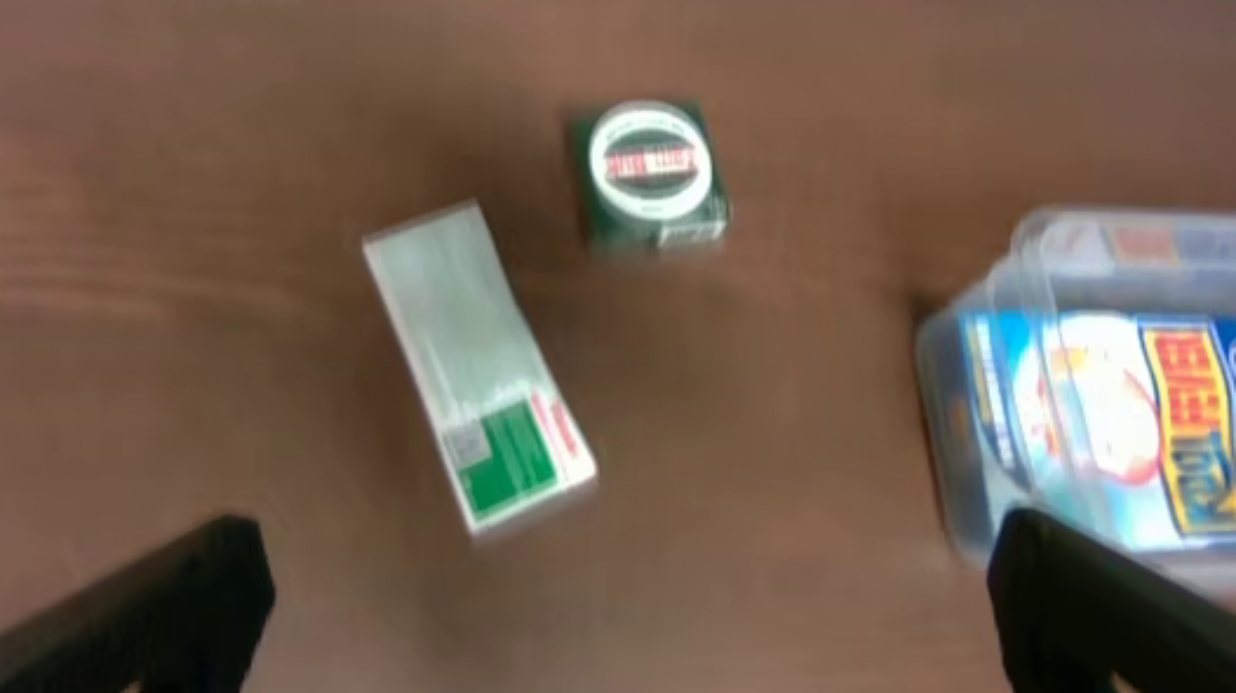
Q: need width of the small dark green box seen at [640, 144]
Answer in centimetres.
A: It measures about 6.3cm.
